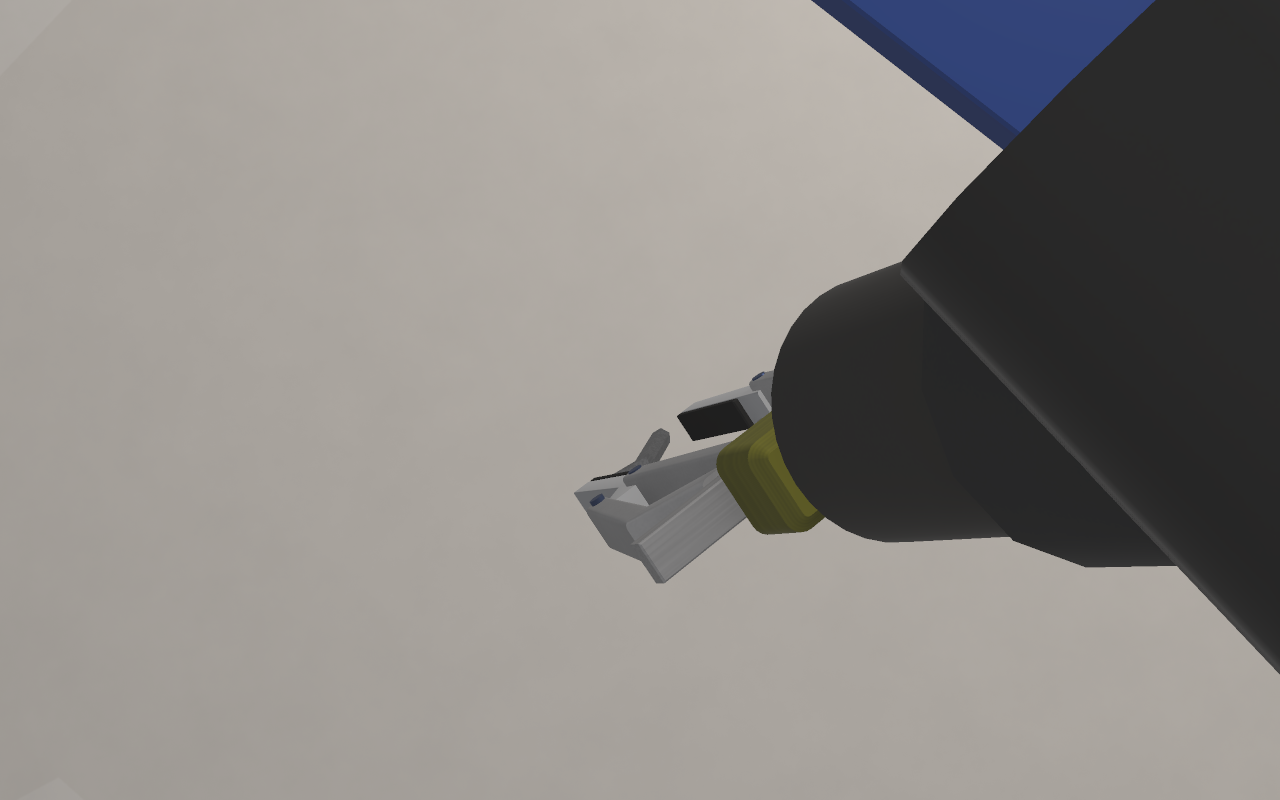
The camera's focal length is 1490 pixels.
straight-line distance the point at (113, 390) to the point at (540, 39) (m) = 0.534
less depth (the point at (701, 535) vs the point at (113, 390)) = point at (701, 535)
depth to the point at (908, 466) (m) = 0.301
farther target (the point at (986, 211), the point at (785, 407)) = point at (785, 407)
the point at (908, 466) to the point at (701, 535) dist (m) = 0.078
